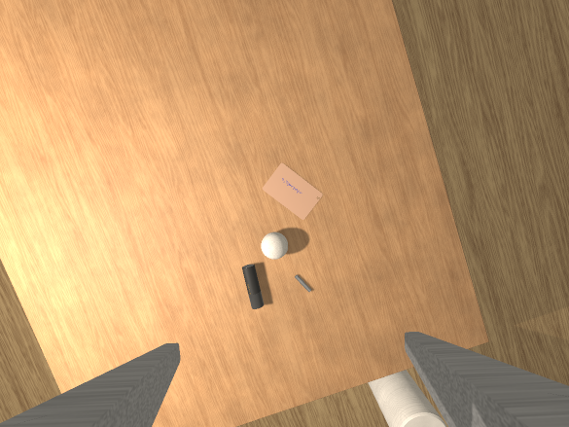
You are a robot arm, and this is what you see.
The left/right displacement of the driver bit @ x=302, y=282 relative to the tool tip is 2.9 cm to the right.
Of the two candidates, the ball @ x=274, y=245 and the card @ x=292, y=191, the one nearest the TCP is the ball.
The depth of the driver bit @ x=302, y=282 is 44.1 cm.
The approach-axis offset between the TCP and the battery @ x=253, y=286 is 29.9 cm.
The battery @ x=253, y=286 is positioned to the gripper's left.
